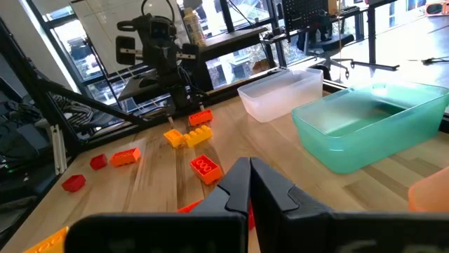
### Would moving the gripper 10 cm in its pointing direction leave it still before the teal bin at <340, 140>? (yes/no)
yes

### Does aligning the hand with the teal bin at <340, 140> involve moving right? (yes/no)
yes

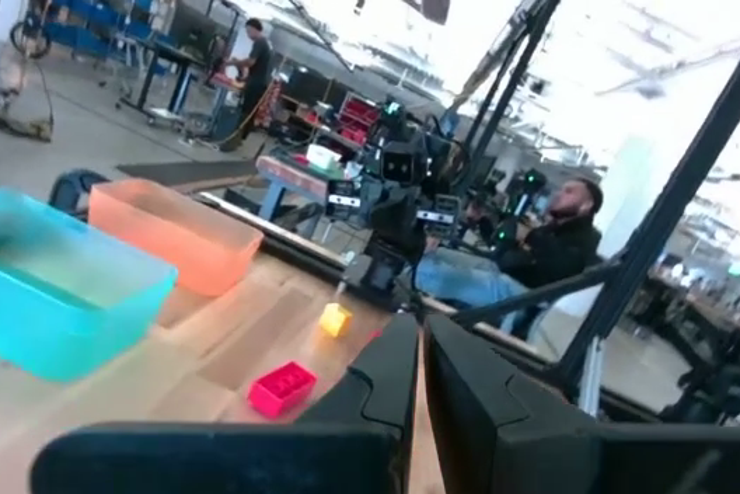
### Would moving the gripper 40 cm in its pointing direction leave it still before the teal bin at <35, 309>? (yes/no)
no

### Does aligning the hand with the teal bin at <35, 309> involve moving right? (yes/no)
no

